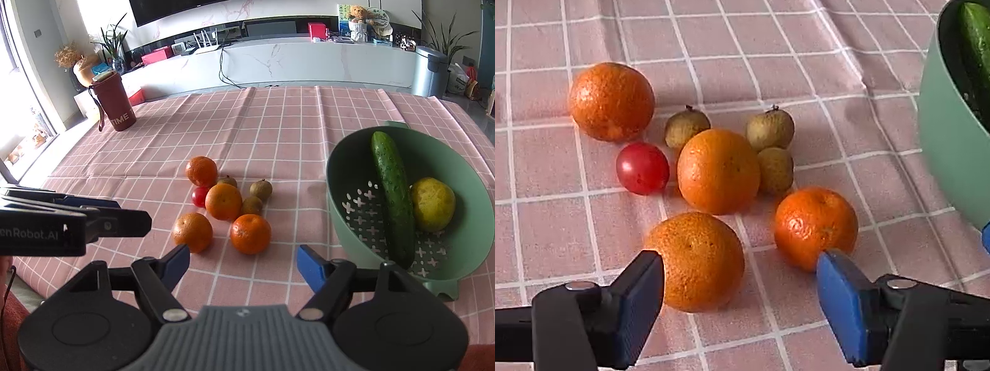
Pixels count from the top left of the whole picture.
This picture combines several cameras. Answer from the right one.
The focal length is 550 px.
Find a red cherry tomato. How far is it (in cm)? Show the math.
Location: (642, 167)
Opposite edges: (616, 168), (670, 168)
Size in the image = 670 − 616 = 54 px
Actual size ≈ 2.9 cm
Distance = focal length × actual size / size in the image = 550 × 2.9 / 54 = 29.5 cm
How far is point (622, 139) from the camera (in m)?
0.299
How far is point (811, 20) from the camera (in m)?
0.419
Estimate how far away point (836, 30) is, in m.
0.410
